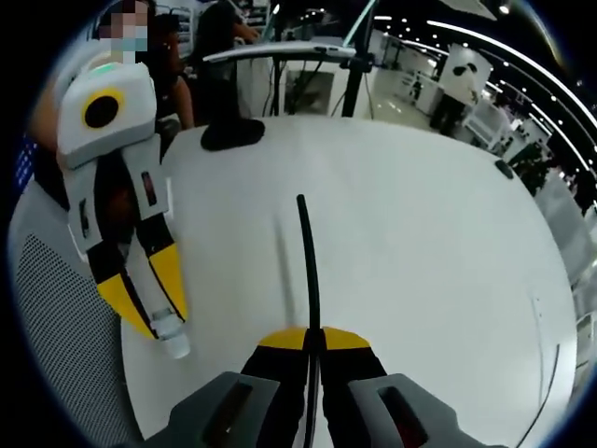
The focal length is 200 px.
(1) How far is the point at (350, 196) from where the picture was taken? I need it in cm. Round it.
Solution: 22 centimetres
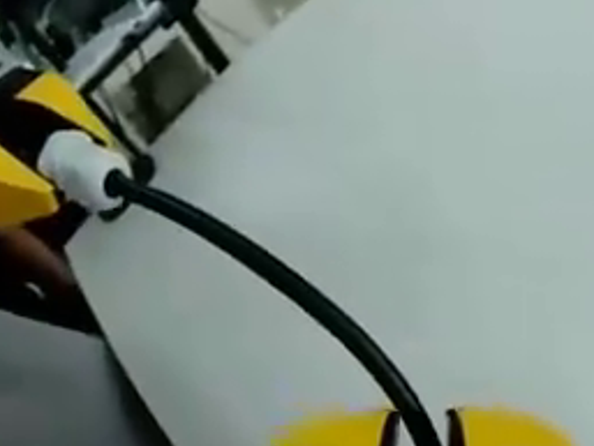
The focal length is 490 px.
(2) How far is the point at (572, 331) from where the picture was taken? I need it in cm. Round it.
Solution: 20 centimetres
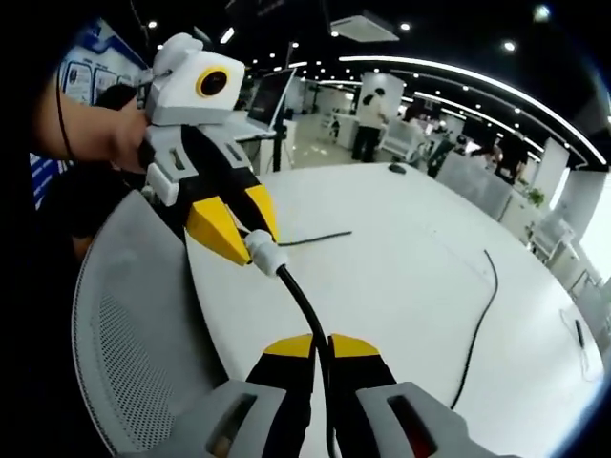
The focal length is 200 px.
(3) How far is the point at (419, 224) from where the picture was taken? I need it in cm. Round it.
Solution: 55 centimetres
